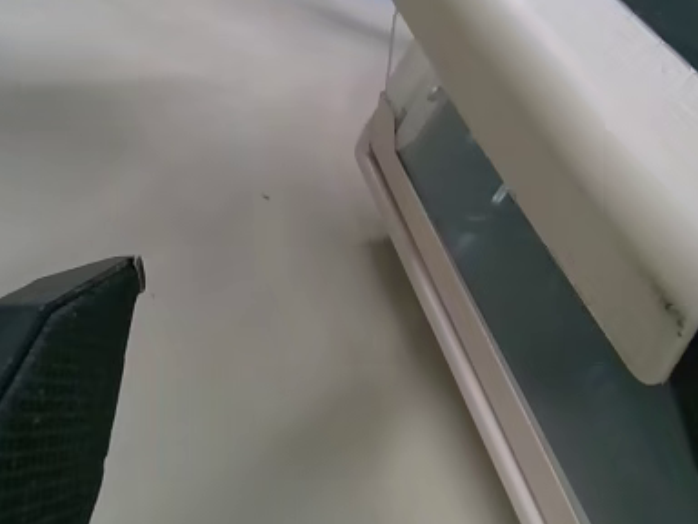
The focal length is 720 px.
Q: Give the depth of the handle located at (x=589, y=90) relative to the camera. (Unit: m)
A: Roughly 0.092 metres
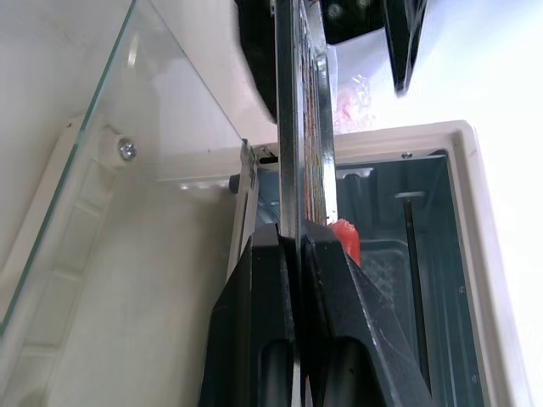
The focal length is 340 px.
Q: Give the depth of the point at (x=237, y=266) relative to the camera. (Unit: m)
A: Roughly 0.071 metres
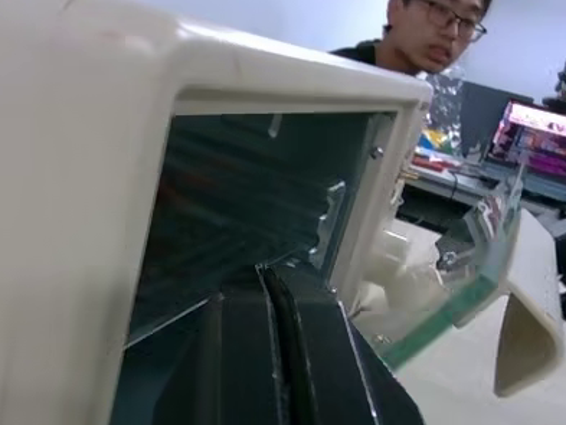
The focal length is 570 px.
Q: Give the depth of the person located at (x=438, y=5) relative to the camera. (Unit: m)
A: Roughly 1.039 metres
